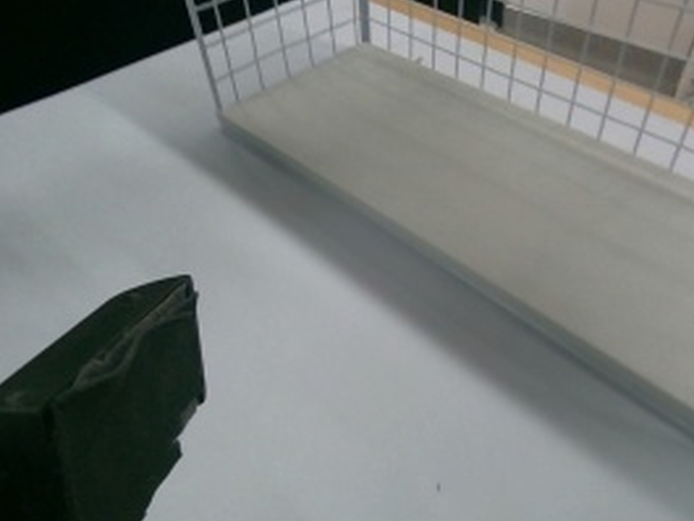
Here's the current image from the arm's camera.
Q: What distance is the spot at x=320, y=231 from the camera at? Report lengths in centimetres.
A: Approximately 35.4 centimetres.
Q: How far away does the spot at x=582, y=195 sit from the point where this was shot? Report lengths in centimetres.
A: 33.1 centimetres from the camera.
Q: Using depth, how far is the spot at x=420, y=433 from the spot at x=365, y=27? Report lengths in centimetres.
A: roughly 36.5 centimetres
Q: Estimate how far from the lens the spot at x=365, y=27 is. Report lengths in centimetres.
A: Depth: 49.1 centimetres.
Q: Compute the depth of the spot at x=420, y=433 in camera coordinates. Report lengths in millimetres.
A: Estimated at 256 millimetres.
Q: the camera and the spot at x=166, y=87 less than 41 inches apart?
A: yes
